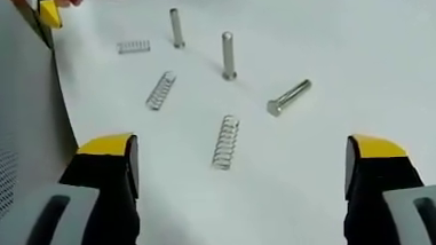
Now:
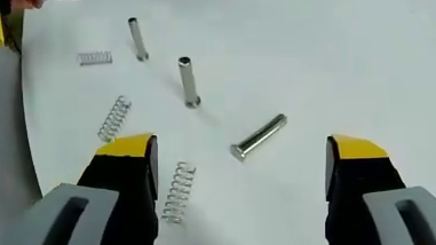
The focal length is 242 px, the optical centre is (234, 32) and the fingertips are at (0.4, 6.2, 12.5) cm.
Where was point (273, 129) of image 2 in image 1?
[300, 91]
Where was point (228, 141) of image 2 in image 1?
[264, 101]
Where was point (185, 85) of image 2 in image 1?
[226, 58]
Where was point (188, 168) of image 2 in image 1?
[233, 121]
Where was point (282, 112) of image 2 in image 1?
[307, 78]
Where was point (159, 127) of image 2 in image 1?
[202, 95]
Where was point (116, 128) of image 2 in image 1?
[162, 100]
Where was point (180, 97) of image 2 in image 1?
[218, 72]
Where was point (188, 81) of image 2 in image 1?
[228, 55]
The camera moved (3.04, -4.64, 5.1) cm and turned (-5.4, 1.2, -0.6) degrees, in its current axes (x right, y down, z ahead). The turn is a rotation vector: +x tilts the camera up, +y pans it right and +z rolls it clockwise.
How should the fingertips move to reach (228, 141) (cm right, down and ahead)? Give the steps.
Match in image 1: (264, 101)
Lens distortion: too large to triangulate
Depth ≈ 19.8 cm
Right of the camera ≈ -0.6 cm
Down from the camera ≈ 9.6 cm
Offset = (right, down, depth) - fingertips = (-0.6, 9.6, 19.8) - (0.4, 6.2, 12.5) = (-1.0, 3.4, 7.3) cm
Between the fingers? no
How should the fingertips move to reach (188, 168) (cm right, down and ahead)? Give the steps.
Match in image 1: (233, 121)
Lens distortion: too large to triangulate
Depth ≈ 17.4 cm
Right of the camera ≈ -3.9 cm
Down from the camera ≈ 11.3 cm
Offset = (right, down, depth) - fingertips = (-3.9, 11.3, 17.4) - (0.4, 6.2, 12.5) = (-4.3, 5.1, 4.9) cm
Between the fingers? no
